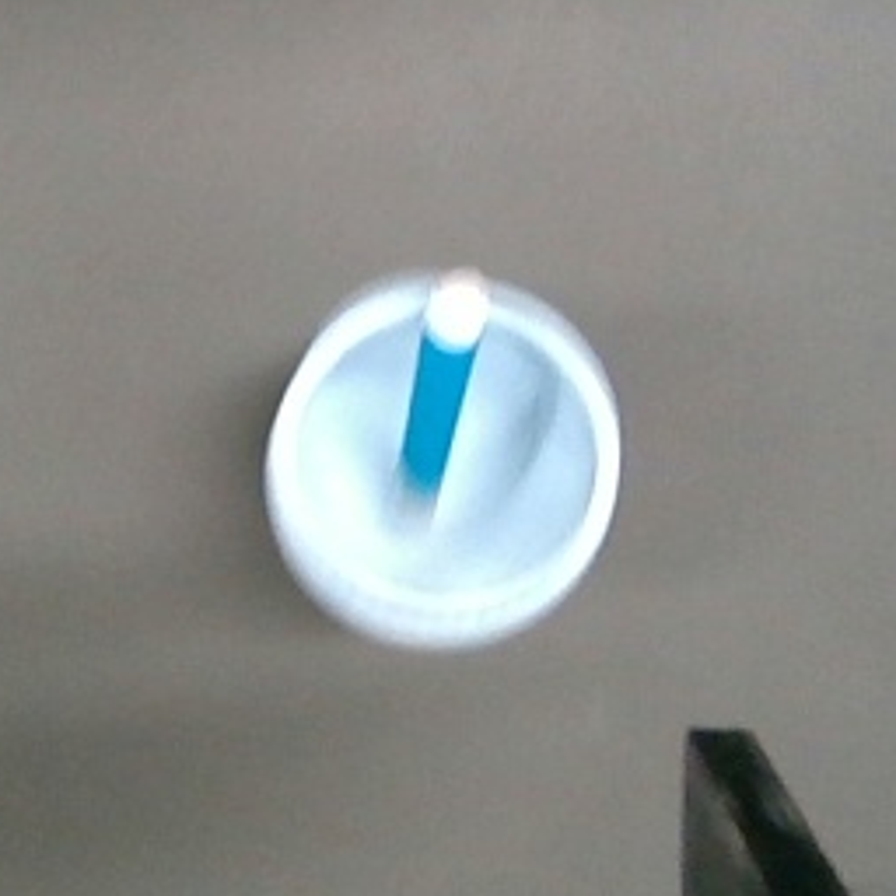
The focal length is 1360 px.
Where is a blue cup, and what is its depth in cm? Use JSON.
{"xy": [544, 512], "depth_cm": 41.1}
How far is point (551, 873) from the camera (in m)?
0.470
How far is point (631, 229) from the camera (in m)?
0.456
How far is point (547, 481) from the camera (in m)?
0.420
